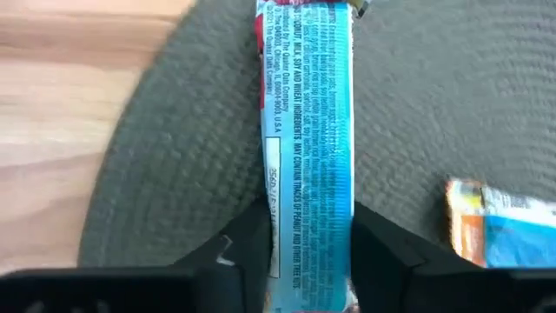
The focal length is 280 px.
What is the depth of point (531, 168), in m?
0.129
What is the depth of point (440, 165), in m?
0.121
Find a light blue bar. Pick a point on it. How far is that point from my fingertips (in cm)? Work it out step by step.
Where the fingertips would meet: pixel (306, 208), depth: about 11.0 cm
Light blue bar: pixel (306, 130), depth: about 8.8 cm
Ahead = object depth - fingertip depth = 8.8 - 11.0 = -2.2 cm
Right of the fingertips: about -0.2 cm
Down from the fingertips: about -2.8 cm
Distance = sqrt(ahead^2 + right^2 + down^2) = sqrt((-2.2)^2 + (-0.2)^2 + (-2.8)^2) = 3.6 cm
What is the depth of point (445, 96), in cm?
11.9
